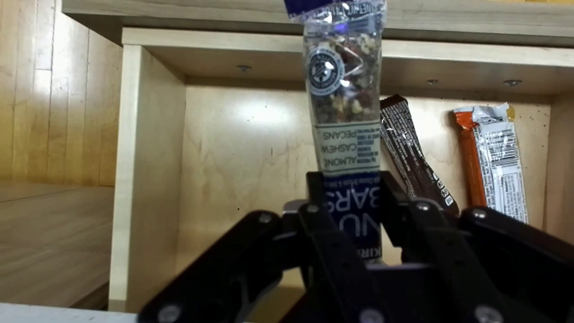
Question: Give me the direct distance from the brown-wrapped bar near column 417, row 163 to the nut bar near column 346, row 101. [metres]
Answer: approximately 0.158 m

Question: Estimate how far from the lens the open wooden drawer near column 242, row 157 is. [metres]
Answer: approximately 0.315 m

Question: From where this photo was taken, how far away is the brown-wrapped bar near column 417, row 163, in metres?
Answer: approximately 0.276 m

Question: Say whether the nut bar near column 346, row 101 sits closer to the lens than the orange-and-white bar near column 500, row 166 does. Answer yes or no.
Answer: yes

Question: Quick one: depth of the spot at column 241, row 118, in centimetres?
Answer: approximately 31.4 cm

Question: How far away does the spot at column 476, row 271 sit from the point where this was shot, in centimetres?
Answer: approximately 8.2 cm

